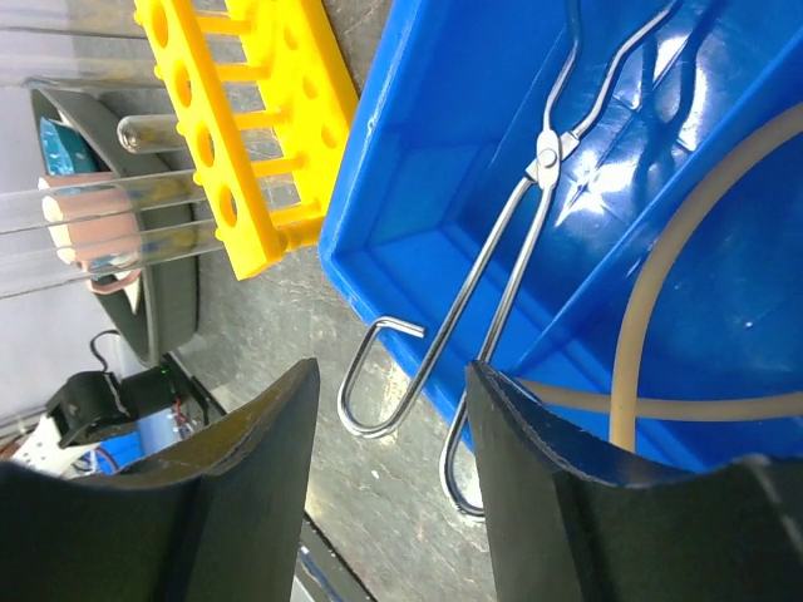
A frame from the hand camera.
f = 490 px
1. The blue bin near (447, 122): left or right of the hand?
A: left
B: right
B
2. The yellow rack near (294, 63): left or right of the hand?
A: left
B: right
A
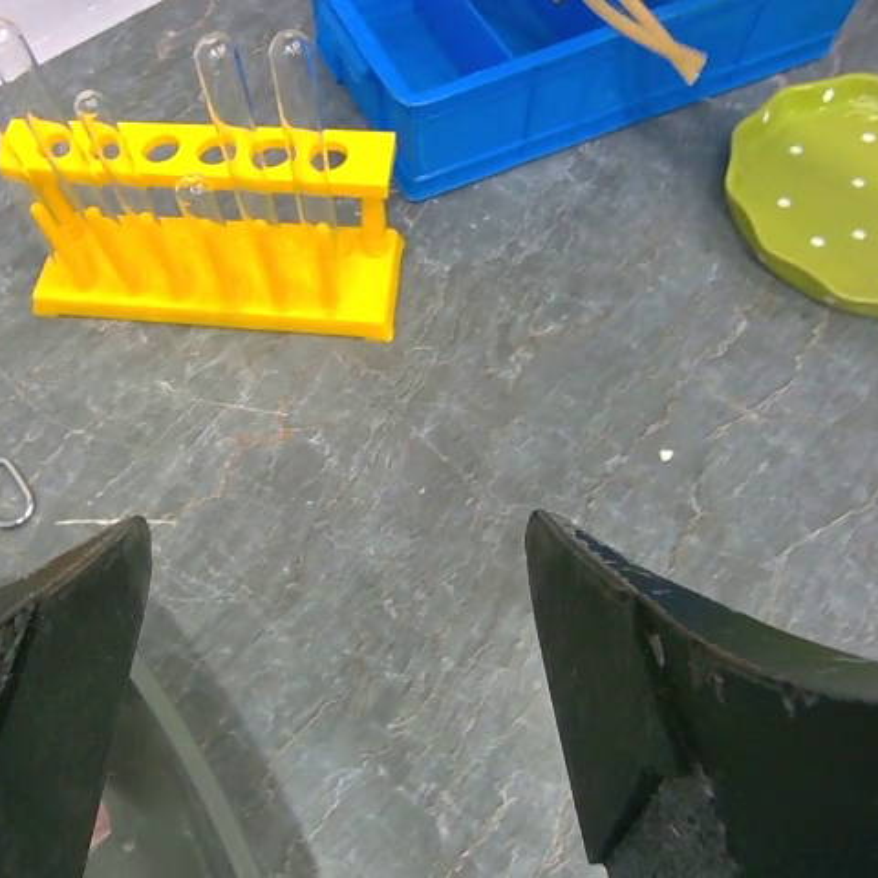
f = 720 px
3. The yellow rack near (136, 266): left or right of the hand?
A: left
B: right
A
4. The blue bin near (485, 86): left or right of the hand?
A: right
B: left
A
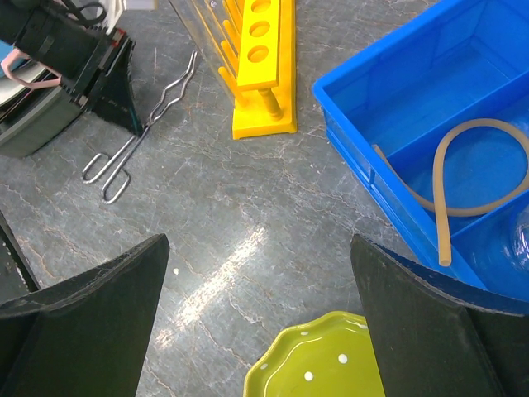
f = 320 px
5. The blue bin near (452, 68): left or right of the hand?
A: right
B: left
A
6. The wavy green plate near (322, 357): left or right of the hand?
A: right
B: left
A
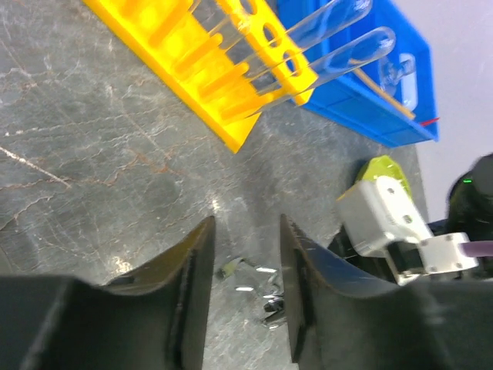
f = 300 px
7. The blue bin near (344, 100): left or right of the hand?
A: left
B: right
B
